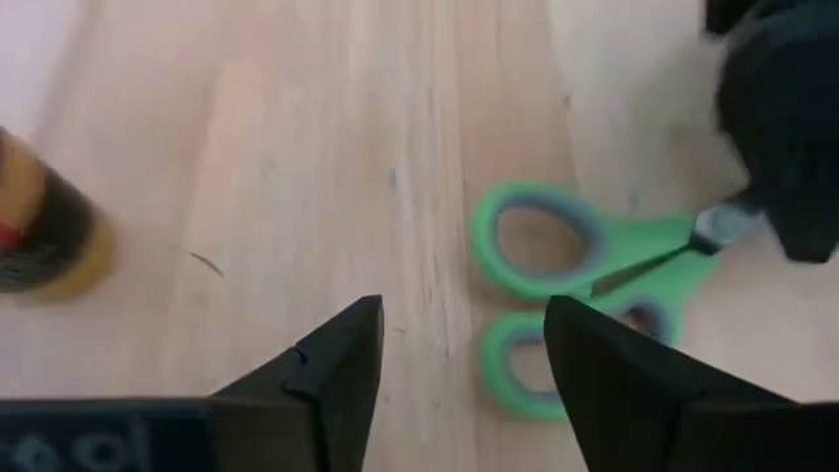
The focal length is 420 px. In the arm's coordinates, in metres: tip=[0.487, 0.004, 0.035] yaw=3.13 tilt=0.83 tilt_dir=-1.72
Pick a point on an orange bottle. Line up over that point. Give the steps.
Orange bottle: pixel (57, 234)
Spot straight below the gripper: (440, 335)
Gap right in the image: about -0.104 m
Gap up in the image: about 0.016 m
Image right, in the arm's axes = (cos(yaw), sin(yaw)) = (cos(3.13), sin(3.13)) = (-1.000, 0.012)
Image up, in the arm's axes = (-sin(yaw), cos(yaw)) = (-0.012, -1.000)
Move = gap right * image right + gap up * image up = -0.104 * (-1.000, 0.012) + 0.016 * (-0.012, -1.000) = (0.104, -0.017) m
Goal = tip + move = (0.487, 0.004) + (0.104, -0.017) = (0.591, -0.013) m
Length of the move = sqrt(0.104^2 + (-0.017)^2) = 0.105 m
Lined up to begin with (within 0.02 m)? 0.105 >= 0.02, so no
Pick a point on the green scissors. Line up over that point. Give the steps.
Green scissors: pixel (683, 240)
Spot straight below the gripper: (440, 335)
Gap right in the image: about 0.084 m
Gap up in the image: about 0.032 m
Image right, in the arm's axes = (cos(yaw), sin(yaw)) = (cos(3.13), sin(3.13)) = (-1.000, 0.012)
Image up, in the arm's axes = (-sin(yaw), cos(yaw)) = (-0.012, -1.000)
Move = gap right * image right + gap up * image up = 0.084 * (-1.000, 0.012) + 0.032 * (-0.012, -1.000) = (-0.084, -0.031) m
Goal = tip + move = (0.487, 0.004) + (-0.084, -0.031) = (0.403, -0.027) m
Length of the move = sqrt((-0.084)^2 + (-0.031)^2) = 0.090 m
Lined up to begin with (within 0.02 m)? 0.090 >= 0.02, so no
